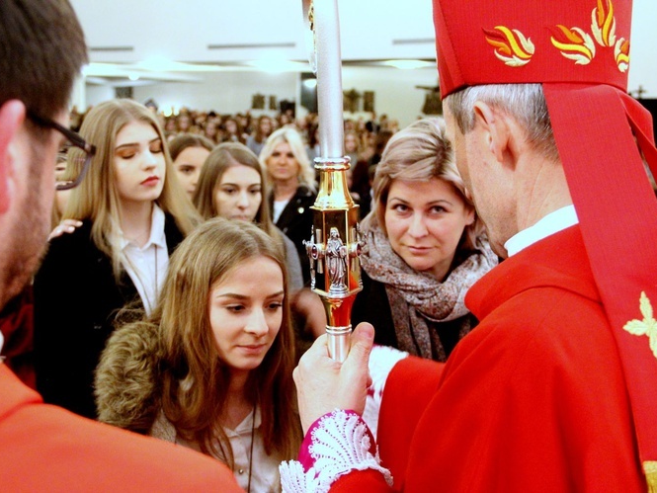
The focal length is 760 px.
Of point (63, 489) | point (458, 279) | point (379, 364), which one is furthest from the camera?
point (458, 279)

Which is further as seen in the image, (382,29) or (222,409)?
(382,29)

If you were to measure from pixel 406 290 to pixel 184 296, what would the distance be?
747 mm

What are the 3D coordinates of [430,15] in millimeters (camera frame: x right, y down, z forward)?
(1343, -3050, 10076)

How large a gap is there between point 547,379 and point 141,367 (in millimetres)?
1370

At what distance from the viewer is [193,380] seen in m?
2.22

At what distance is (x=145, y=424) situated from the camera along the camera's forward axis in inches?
84.3

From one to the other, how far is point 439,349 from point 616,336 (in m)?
1.41

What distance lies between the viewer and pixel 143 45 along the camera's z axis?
11.7 metres

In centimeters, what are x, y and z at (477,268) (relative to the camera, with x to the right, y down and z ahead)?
(52, 8, 268)

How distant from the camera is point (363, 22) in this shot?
1072 centimetres

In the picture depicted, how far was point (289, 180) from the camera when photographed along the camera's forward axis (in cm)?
535

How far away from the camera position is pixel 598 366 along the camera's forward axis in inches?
47.0

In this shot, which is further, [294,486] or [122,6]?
[122,6]

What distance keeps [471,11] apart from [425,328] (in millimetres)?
1341

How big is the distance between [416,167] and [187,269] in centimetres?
81

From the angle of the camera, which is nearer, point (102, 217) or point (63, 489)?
point (63, 489)

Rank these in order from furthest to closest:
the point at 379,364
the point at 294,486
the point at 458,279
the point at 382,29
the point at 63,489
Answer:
the point at 382,29
the point at 458,279
the point at 379,364
the point at 294,486
the point at 63,489

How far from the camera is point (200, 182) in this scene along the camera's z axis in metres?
3.96

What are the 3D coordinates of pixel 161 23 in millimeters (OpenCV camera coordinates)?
(-2536, -3391, 11607)

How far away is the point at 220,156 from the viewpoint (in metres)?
3.91

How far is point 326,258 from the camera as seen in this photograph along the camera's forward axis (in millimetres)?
1500

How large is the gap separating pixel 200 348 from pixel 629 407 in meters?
1.35
